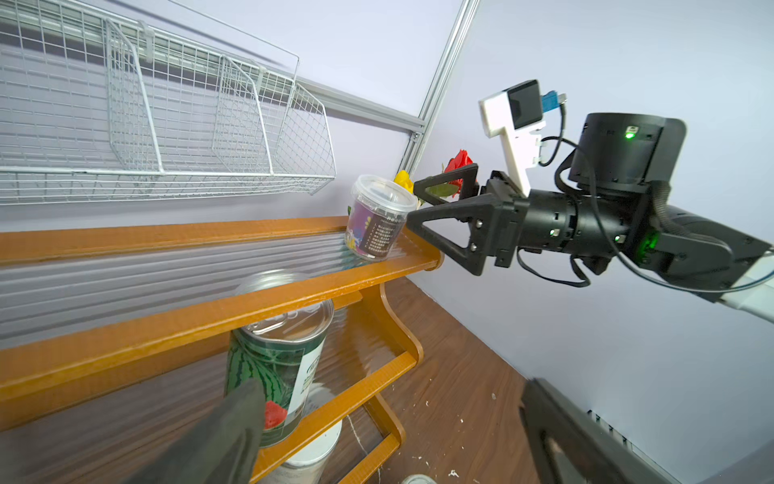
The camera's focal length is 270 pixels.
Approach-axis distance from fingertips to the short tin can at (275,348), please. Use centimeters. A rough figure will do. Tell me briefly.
That'd be 7 centimeters.
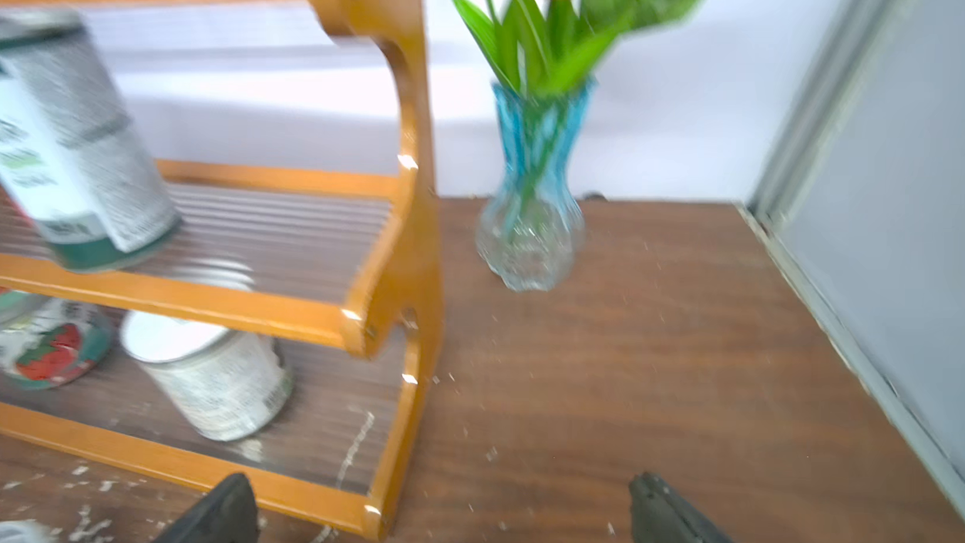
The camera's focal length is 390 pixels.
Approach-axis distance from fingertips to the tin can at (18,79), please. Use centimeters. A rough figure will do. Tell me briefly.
That'd be 14 centimeters.
